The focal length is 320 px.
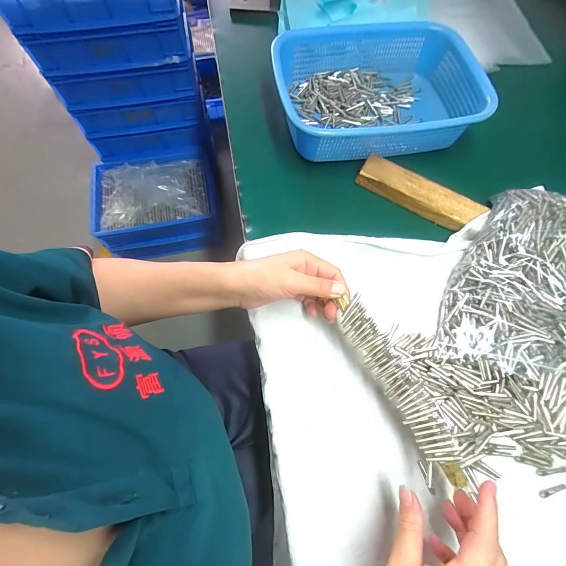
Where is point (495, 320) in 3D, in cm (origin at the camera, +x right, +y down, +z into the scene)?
(23.2, 4.1, 34.5)

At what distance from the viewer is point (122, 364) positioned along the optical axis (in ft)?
0.71

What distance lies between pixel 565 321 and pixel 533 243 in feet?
0.30

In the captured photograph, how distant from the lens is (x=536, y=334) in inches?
13.29

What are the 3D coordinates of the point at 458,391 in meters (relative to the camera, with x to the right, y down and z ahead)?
(0.187, 0.116, 0.338)

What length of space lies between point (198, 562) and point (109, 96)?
111.9 centimetres

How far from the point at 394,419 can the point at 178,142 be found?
1.14 m

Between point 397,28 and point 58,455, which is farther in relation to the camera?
point 397,28

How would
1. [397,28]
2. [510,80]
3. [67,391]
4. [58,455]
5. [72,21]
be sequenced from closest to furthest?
[58,455], [67,391], [397,28], [510,80], [72,21]

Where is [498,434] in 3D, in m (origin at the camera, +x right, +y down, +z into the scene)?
(0.222, 0.156, 0.326)

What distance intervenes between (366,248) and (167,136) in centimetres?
98.5

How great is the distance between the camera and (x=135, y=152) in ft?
3.74

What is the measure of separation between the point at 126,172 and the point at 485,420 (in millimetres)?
1211

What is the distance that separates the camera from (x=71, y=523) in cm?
14.3

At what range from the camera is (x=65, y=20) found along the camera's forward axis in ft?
2.46

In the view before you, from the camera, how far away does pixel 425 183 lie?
1.374ft

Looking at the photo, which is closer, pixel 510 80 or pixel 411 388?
pixel 411 388

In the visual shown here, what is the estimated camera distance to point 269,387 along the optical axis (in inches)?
13.37

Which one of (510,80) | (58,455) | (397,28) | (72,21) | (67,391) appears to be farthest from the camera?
(72,21)

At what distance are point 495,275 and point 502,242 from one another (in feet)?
0.13

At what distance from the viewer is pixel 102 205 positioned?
1.09m

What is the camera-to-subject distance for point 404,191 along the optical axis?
1.368ft

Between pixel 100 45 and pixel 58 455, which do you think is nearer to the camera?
pixel 58 455
